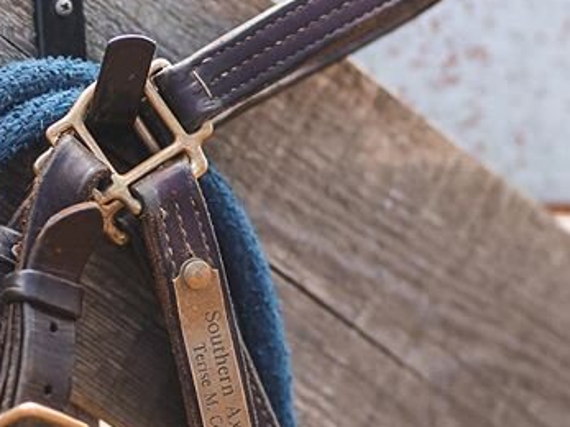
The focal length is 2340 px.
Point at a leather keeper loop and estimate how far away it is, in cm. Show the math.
Location: (43, 293)
Opposite edges: (5, 281), (81, 303)
Span in the image = sqrt((81 - 5)**2 + (303 - 281)**2) = 79 px
Actual span ~ 2.7 cm
Distance from the camera = focal length * actual span / span in the image = 2340 * 2.7 / 79 = 80.0 cm
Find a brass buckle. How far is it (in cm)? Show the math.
Location: (147, 165)
Opposite edges: (36, 168), (212, 123)
Span in the image = sqrt((212 - 36)**2 + (168 - 123)**2) = 182 px
Actual span ~ 6.5 cm
Distance from the camera = focal length * actual span / span in the image = 2340 * 6.5 / 182 = 83.6 cm
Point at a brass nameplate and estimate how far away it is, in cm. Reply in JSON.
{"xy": [220, 394], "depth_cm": 84.2}
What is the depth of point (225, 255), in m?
0.872
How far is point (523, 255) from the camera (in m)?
1.003
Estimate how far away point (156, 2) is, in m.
0.904
